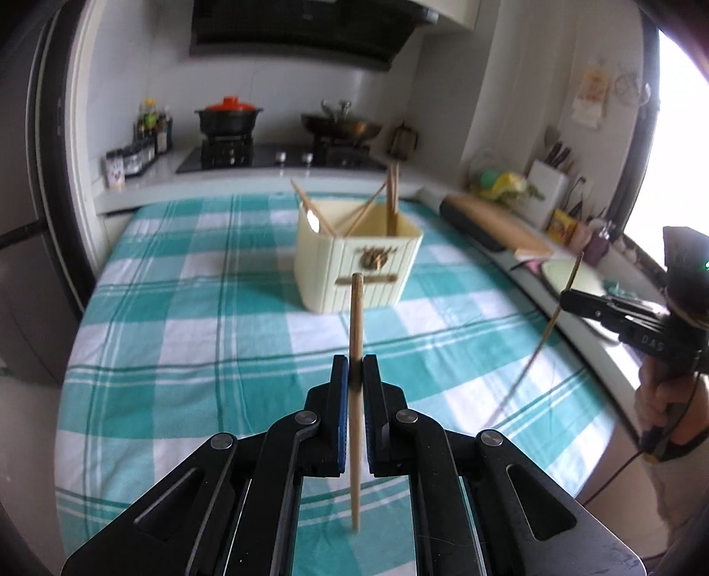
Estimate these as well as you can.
In three-dimensional space, how far apart are the surface at <553, 166> and the surface at <365, 342>? Approx. 39.0 in
Report the depth value at the surface at <513, 345>. Approx. 16.3 in
From the camera, how far is the surface at <267, 125>? Approx. 39.9 in
what depth is the surface at <365, 342> at Approx. 14.5 in
What is the distance between the camera and the surface at <301, 237>? Approx. 14.7 in
what is distance of the surface at <180, 430> to the camera Approx. 8.5 in
